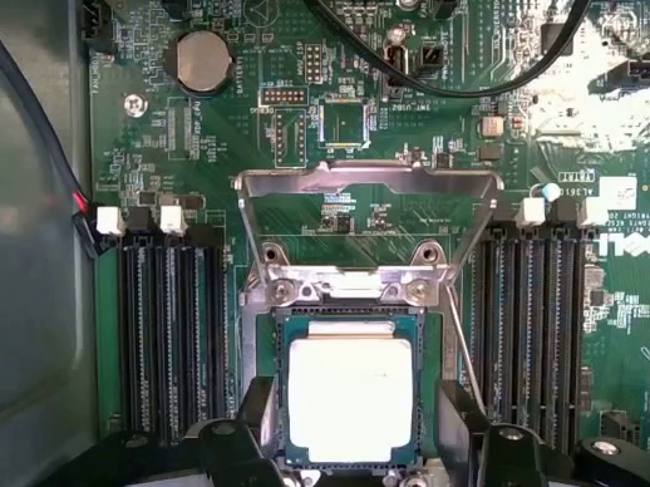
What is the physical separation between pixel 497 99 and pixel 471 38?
0.023 m

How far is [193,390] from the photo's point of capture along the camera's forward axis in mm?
176

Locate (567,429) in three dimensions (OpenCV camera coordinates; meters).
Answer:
(0.087, 0.067, 0.175)

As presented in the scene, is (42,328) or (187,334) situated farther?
(187,334)

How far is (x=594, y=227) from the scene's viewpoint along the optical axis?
16.2cm

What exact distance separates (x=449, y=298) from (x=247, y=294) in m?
0.071

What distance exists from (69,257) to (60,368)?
0.037 meters

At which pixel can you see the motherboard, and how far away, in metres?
[230, 162], 0.175 metres

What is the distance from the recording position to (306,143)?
0.175m

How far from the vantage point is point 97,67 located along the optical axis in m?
0.173

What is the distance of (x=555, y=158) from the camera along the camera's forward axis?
0.175m

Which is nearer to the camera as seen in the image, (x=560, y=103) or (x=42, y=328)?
(x=42, y=328)

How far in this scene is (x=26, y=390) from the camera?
5.50 inches

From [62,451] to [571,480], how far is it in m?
0.151

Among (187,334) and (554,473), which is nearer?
(554,473)

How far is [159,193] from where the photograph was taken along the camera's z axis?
175mm

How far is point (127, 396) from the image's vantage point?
0.575 ft

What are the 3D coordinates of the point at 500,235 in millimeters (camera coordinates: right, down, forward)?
(58, -3, 163)
